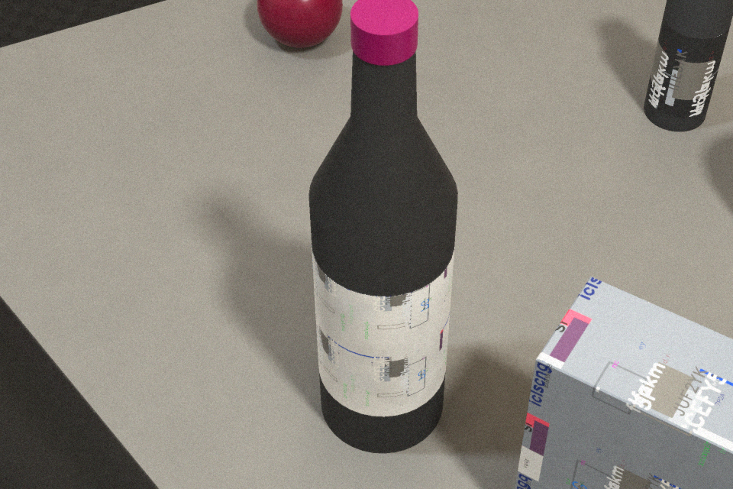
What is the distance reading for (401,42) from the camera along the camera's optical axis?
0.543 m

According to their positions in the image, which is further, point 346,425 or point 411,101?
point 346,425

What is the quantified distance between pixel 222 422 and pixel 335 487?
83 millimetres

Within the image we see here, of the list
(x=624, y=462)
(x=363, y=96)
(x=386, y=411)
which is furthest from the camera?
(x=386, y=411)

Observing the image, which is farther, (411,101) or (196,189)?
(196,189)

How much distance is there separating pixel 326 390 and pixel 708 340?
233mm

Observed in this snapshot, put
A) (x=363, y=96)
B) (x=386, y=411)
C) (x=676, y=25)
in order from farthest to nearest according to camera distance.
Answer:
(x=676, y=25) > (x=386, y=411) > (x=363, y=96)

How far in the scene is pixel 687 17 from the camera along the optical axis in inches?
33.69

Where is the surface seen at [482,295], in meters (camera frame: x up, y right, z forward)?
(-0.034, 0.078, 0.829)

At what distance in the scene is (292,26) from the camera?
3.133 ft

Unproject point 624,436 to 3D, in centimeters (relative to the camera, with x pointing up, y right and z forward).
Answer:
(-9.2, 12.4, 59.9)

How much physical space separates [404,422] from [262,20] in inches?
15.12

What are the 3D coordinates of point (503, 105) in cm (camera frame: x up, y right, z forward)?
(10.6, 10.5, 95.1)

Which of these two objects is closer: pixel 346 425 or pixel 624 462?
pixel 624 462

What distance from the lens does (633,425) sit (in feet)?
1.934

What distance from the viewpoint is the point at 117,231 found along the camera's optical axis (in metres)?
0.868

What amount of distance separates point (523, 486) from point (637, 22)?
478 millimetres

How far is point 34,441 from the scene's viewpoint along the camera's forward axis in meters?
0.372

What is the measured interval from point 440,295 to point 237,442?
6.98 inches

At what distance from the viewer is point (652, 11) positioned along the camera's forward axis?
3.364 feet

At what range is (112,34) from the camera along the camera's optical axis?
1.011m

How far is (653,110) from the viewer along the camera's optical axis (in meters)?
0.930

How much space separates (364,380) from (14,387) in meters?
0.346
